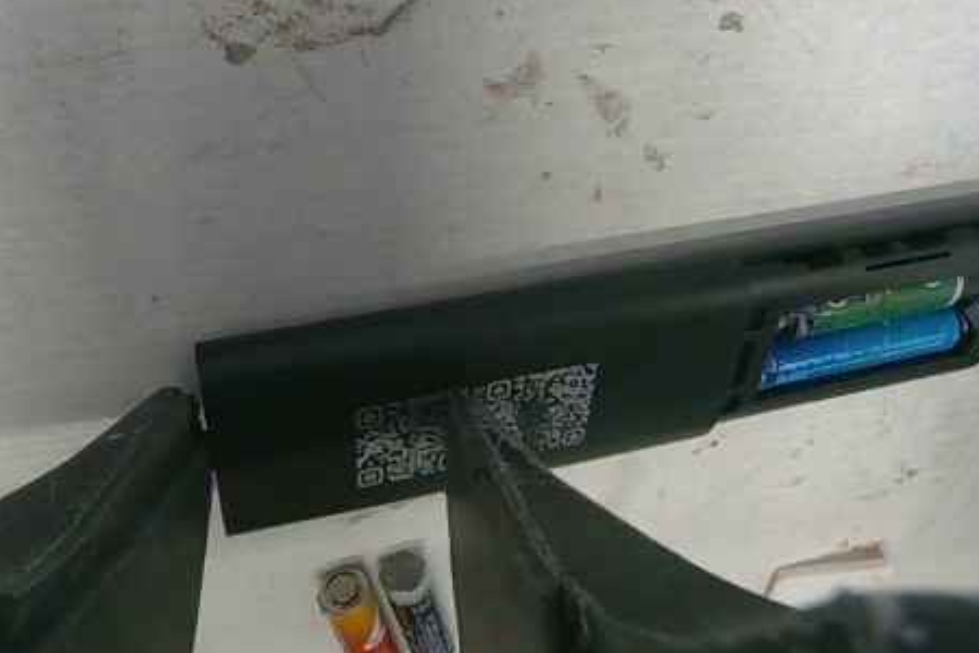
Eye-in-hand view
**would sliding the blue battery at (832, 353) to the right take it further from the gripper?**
yes

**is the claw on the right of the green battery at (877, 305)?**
no

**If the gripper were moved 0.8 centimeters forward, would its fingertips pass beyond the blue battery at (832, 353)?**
no

